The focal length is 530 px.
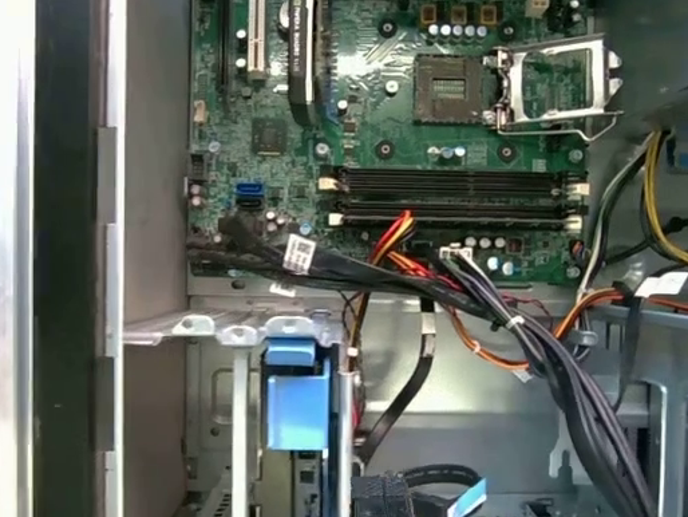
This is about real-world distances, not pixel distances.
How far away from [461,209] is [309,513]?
0.198 m

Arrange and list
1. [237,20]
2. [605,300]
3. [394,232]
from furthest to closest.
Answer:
[237,20] → [605,300] → [394,232]

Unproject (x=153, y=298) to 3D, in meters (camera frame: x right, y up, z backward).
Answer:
(-0.097, -0.020, -0.269)

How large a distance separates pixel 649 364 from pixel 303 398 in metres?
0.175

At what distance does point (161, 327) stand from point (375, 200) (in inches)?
6.22

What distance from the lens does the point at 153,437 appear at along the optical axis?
0.888 ft

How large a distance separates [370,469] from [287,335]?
194mm

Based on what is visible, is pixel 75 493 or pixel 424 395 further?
pixel 424 395

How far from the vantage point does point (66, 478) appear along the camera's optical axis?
16.8 centimetres

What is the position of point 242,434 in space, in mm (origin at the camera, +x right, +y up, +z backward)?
(-36, -63, -188)

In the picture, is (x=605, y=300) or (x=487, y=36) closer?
(x=605, y=300)

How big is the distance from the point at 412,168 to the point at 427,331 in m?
0.105

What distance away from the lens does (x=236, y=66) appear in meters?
0.327

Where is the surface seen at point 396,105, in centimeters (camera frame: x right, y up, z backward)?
(3.3, 9.4, -33.0)

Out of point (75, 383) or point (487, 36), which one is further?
point (487, 36)

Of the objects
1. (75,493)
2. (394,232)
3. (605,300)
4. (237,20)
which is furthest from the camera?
(237,20)

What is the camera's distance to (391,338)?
34.2cm

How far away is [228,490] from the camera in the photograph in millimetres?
323

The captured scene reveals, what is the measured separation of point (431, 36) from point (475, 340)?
19.2cm

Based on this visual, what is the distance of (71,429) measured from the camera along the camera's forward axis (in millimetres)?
169

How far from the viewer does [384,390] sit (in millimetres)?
342

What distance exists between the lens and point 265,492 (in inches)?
7.51

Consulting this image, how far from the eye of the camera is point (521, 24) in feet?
1.087
